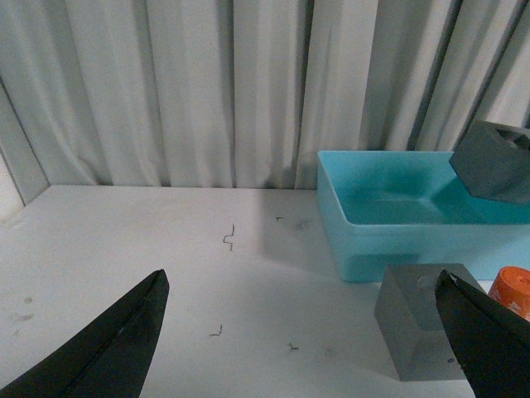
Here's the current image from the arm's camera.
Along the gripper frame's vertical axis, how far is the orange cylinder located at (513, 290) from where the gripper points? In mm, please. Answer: Down by 178 millimetres
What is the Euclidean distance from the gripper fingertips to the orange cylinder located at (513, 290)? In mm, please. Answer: Roughly 351 millimetres
